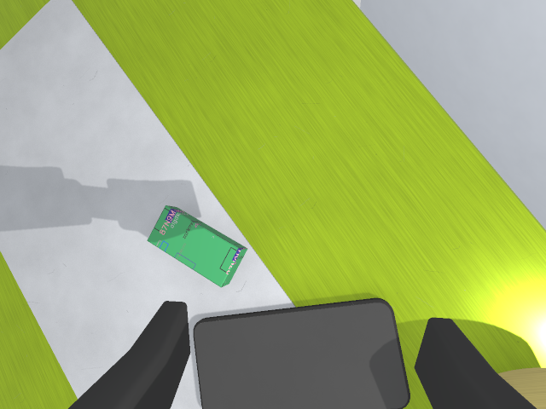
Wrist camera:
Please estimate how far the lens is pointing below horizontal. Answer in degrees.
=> 77
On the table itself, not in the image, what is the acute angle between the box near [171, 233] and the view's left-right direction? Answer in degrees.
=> 29
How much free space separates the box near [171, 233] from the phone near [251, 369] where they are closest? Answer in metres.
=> 0.024
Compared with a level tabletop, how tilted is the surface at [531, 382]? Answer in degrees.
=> 90
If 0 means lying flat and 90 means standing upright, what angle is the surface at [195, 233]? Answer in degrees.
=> 0
